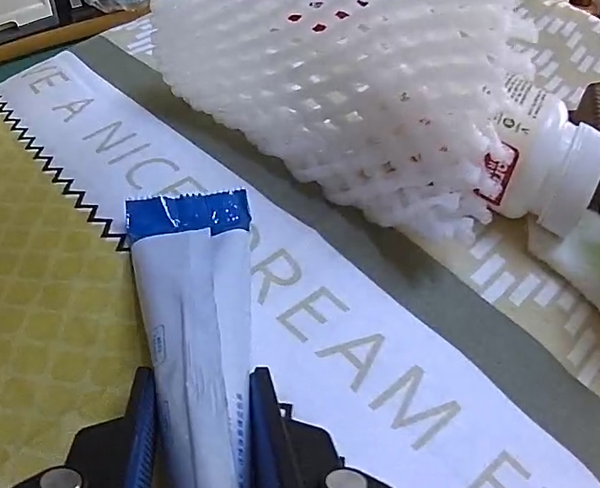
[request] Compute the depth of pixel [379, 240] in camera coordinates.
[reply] 0.172 m
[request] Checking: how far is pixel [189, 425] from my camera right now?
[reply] 0.104 m
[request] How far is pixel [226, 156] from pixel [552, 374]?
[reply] 0.139 m
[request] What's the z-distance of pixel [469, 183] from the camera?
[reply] 0.144 m
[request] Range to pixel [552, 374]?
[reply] 0.142 m
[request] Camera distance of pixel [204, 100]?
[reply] 0.193 m
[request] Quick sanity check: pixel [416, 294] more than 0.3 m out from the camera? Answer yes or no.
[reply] No
